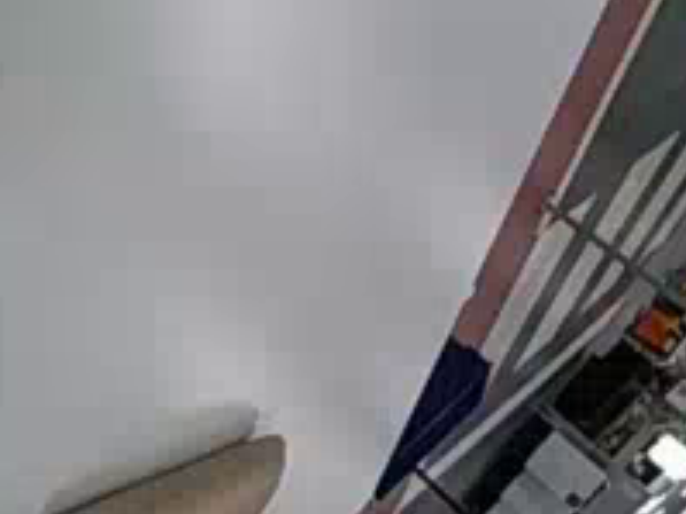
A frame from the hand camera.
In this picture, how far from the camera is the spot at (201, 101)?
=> 10.5 in
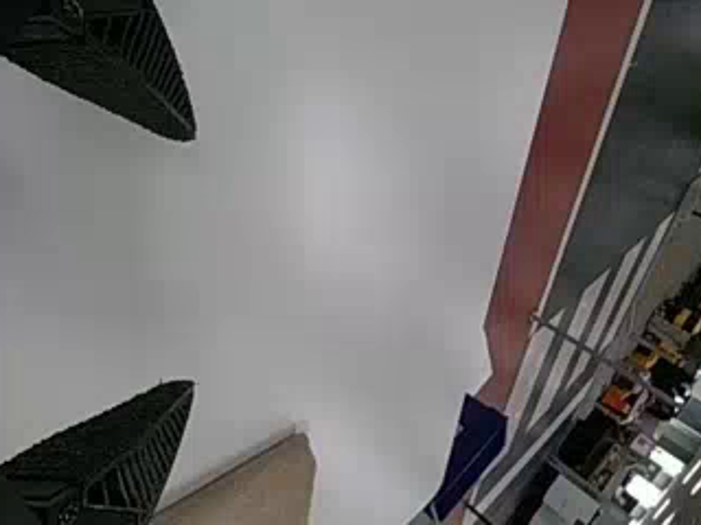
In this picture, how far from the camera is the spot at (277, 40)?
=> 10.1 in
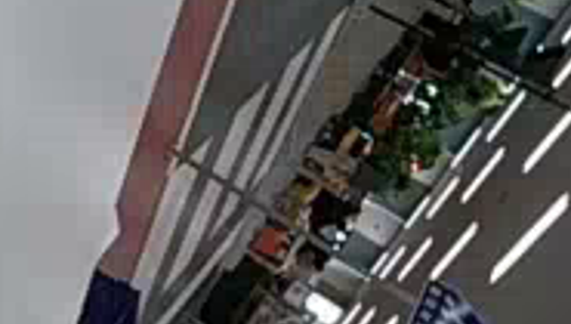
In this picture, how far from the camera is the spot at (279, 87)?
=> 225.5 in
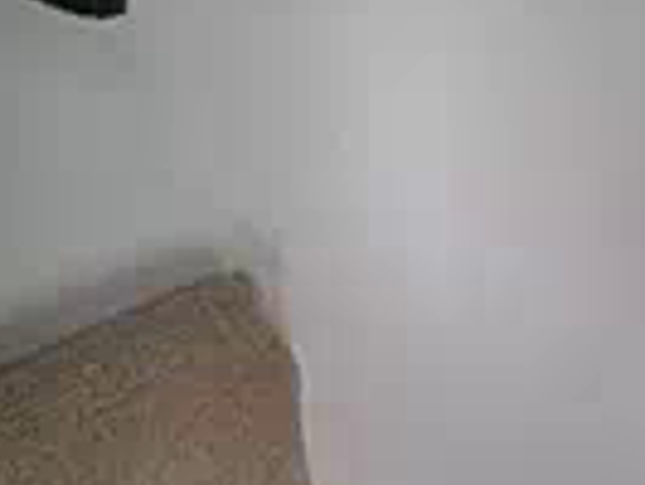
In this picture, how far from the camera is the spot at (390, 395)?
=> 15.9 in
